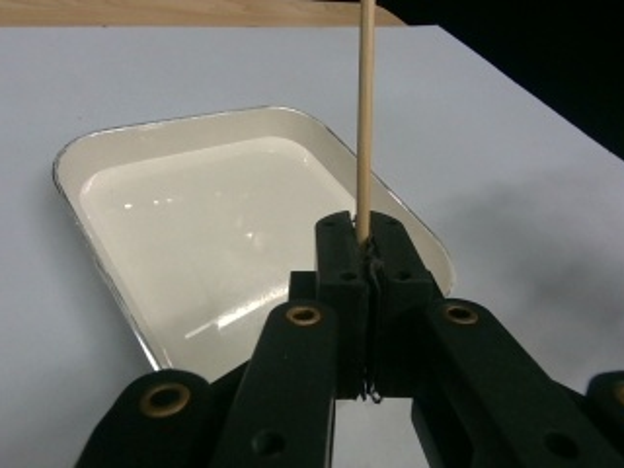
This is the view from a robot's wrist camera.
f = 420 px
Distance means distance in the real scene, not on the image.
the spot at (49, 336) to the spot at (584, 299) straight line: 28.3 centimetres
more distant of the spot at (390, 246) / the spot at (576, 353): the spot at (576, 353)
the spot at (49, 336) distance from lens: 15.0 centimetres
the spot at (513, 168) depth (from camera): 34.1 centimetres
